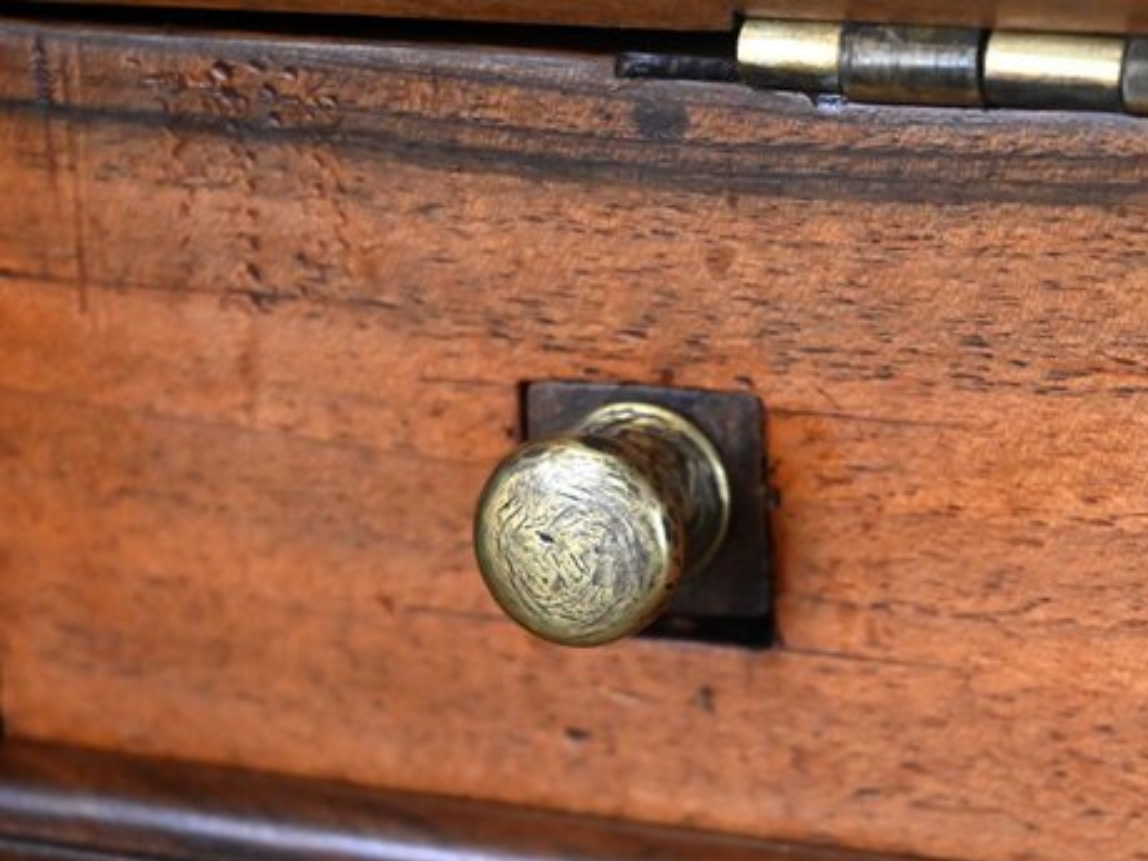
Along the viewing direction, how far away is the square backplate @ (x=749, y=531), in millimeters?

about 291mm

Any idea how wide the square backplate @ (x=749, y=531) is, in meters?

about 0.017m

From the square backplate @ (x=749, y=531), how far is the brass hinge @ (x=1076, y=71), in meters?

about 0.050m

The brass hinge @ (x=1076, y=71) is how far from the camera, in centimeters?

about 26.2cm

